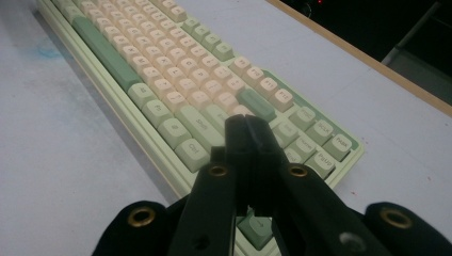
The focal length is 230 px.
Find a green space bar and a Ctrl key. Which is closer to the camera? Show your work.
Green space bar: at (119, 69), depth: about 20.3 cm
Ctrl key: at (192, 153), depth: about 16.4 cm
Compare the depths: 16.4 < 20.3
Closer to the camera: Ctrl key
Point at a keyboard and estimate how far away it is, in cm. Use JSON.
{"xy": [175, 81], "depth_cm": 21.0}
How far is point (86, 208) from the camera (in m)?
0.151
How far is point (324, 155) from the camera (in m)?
0.183
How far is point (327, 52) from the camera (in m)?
0.386
